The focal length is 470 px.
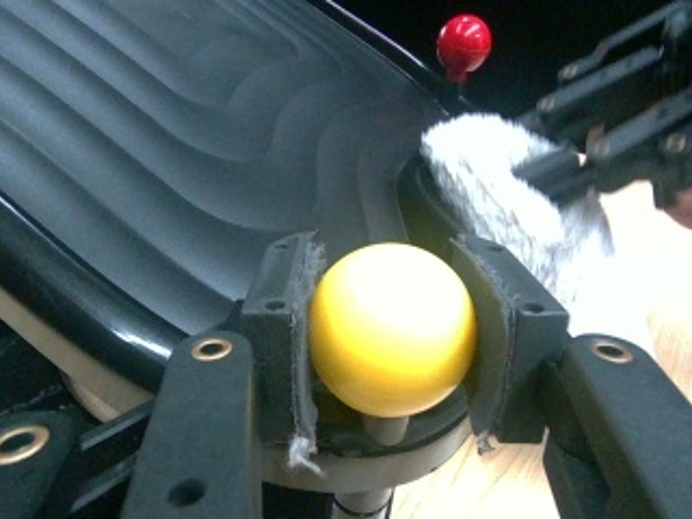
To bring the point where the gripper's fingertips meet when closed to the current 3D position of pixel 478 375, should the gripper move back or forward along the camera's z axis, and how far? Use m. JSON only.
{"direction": "back", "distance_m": 0.031}

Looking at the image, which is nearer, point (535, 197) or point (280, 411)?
point (280, 411)

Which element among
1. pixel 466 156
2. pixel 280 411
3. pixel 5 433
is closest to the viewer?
pixel 5 433

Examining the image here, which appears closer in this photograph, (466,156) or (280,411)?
(280,411)

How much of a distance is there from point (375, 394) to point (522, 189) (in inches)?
4.75

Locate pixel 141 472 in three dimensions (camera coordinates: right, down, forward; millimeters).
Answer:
(-22, 23, 50)

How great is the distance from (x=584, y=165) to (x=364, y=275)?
130 millimetres

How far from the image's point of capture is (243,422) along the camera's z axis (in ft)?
0.185

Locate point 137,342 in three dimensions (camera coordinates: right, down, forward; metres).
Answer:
(-0.045, 0.018, 0.101)

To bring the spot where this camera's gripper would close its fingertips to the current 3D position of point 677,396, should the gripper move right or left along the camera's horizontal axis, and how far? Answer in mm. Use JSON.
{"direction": "right", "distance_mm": 34}

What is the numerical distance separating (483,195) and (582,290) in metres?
0.055

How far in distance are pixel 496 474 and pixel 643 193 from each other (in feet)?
1.258

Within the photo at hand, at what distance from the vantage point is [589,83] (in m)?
0.199

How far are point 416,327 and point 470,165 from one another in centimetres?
10.7

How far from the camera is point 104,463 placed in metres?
0.062

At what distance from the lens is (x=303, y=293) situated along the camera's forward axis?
0.276 ft

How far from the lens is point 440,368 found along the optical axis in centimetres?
7.9

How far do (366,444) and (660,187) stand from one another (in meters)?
0.148

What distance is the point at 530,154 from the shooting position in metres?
0.184

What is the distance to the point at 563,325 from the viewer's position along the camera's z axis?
2.79 inches

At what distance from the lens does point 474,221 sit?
17.3cm

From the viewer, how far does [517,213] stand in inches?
6.65

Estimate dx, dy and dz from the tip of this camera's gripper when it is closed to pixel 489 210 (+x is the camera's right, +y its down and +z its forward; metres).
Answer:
(0.044, -0.025, 0.056)

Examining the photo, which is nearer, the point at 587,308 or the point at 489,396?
the point at 489,396

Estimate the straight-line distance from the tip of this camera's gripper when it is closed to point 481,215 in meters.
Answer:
0.074

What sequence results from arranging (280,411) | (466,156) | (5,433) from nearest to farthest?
(5,433)
(280,411)
(466,156)

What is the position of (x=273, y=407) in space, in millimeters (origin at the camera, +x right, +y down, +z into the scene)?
(-12, 24, 76)
